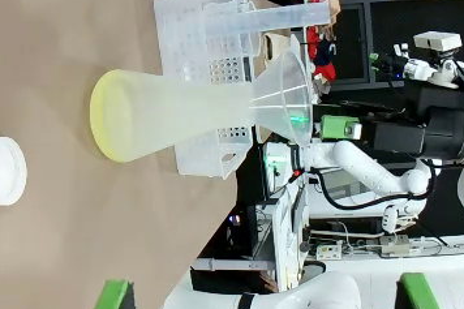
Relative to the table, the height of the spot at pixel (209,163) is 2.1 inches.
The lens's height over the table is 10.7 inches.
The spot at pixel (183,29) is 1.7 inches above the table.
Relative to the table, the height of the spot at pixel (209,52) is 2.9 inches.
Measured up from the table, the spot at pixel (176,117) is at 3.7 inches.
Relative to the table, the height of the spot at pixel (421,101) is 13.5 inches.
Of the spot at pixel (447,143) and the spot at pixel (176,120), the spot at pixel (176,120) is lower.
